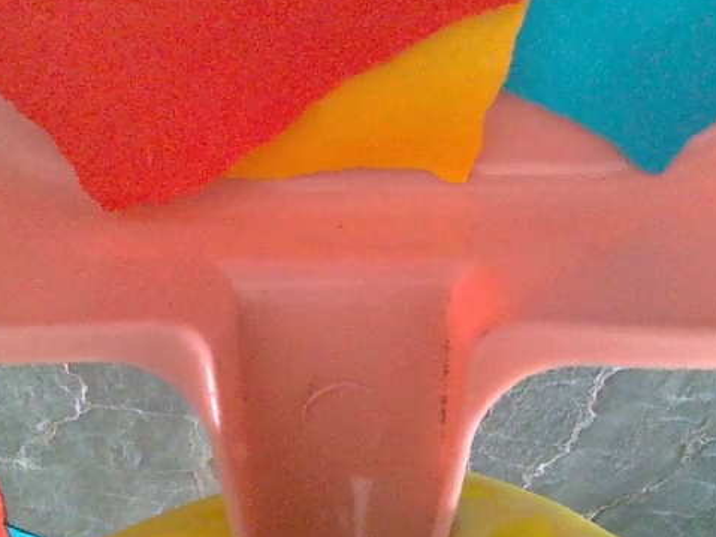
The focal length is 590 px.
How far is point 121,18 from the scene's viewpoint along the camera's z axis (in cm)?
6.3

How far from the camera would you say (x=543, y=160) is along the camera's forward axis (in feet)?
0.260

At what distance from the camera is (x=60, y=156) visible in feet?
0.248

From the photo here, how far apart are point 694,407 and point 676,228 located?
0.283ft

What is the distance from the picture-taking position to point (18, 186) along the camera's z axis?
73 mm

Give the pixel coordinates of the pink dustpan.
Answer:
[343,272]

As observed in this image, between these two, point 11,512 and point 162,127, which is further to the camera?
point 11,512

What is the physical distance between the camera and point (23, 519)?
0.146 metres

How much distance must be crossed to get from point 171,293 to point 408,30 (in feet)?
0.127

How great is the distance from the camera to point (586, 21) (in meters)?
0.071

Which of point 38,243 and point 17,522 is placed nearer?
point 38,243

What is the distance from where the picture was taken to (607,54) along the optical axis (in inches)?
2.88

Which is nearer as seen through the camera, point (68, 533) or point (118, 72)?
point (118, 72)

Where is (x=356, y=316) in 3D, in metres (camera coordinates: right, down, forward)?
(0.000, 0.005, 0.062)

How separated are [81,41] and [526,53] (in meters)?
0.052

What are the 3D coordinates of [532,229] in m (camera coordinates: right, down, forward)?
(0.021, -0.005, 0.073)

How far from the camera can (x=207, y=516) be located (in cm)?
7.1
